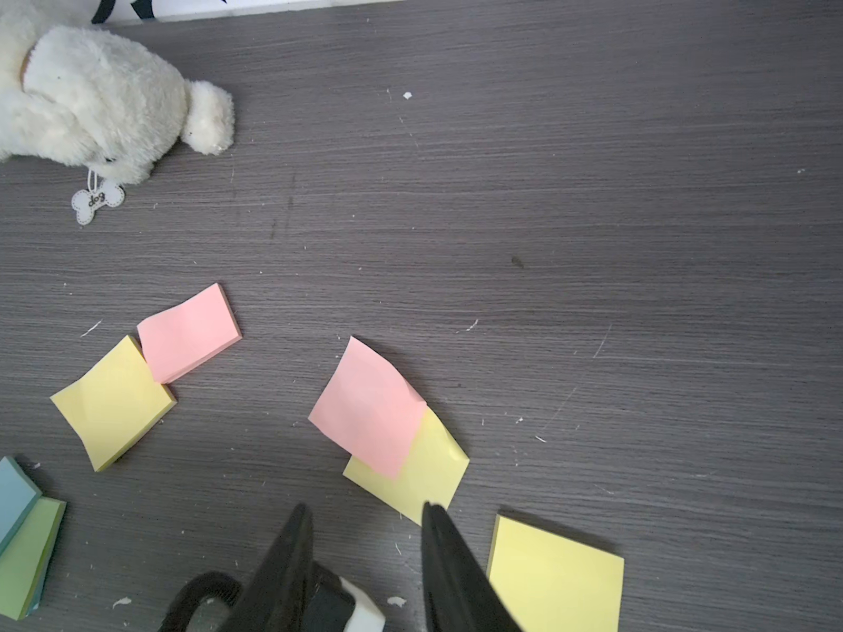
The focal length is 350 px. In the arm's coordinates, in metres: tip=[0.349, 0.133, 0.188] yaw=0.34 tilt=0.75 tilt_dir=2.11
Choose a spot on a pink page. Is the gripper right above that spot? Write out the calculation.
Pink page: at (369, 409)
Going straight down, the gripper lands at: (417, 462)
Gap right in the image ~ -0.034 m
Gap up in the image ~ 0.034 m
Image right, in the arm's axes = (cos(yaw), sin(yaw)) = (cos(0.34), sin(0.34)) = (0.943, 0.333)
Image up, in the arm's axes = (-sin(yaw), cos(yaw)) = (-0.333, 0.943)
Move = gap right * image right + gap up * image up = -0.034 * (0.943, 0.333) + 0.034 * (-0.333, 0.943) = (-0.043, 0.021) m
Goal = tip + move = (0.349, 0.133) + (-0.043, 0.021) = (0.306, 0.154) m
Distance to move = sqrt((-0.043)**2 + 0.021**2) = 0.048 m
Lined up (within 0.02 m)? 0.048 >= 0.02, so no
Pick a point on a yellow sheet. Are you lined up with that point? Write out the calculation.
Yellow sheet: at (435, 464)
Going straight down, the gripper lands at: (417, 462)
Gap right in the image ~ 0.012 m
Gap up in the image ~ -0.001 m
Image right, in the arm's axes = (cos(yaw), sin(yaw)) = (cos(0.34), sin(0.34)) = (0.943, 0.333)
Image up, in the arm's axes = (-sin(yaw), cos(yaw)) = (-0.333, 0.943)
Move = gap right * image right + gap up * image up = 0.012 * (0.943, 0.333) + (-0.001) * (-0.333, 0.943) = (0.012, 0.003) m
Goal = tip + move = (0.349, 0.133) + (0.012, 0.003) = (0.361, 0.136) m
Distance to move = sqrt(0.012**2 + 0.003**2) = 0.012 m
Lined up (within 0.02 m)? 0.012 < 0.02, so yes
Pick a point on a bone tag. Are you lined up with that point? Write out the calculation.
Bone tag: at (109, 194)
Going straight down, the gripper lands at: (417, 462)
Gap right in the image ~ -0.300 m
Gap up in the image ~ 0.231 m
Image right, in the arm's axes = (cos(yaw), sin(yaw)) = (cos(0.34), sin(0.34)) = (0.943, 0.333)
Image up, in the arm's axes = (-sin(yaw), cos(yaw)) = (-0.333, 0.943)
Move = gap right * image right + gap up * image up = -0.300 * (0.943, 0.333) + 0.231 * (-0.333, 0.943) = (-0.360, 0.118) m
Goal = tip + move = (0.349, 0.133) + (-0.360, 0.118) = (-0.011, 0.251) m
Distance to move = sqrt((-0.360)**2 + 0.118**2) = 0.379 m
Lined up (within 0.02 m)? 0.379 >= 0.02, so no
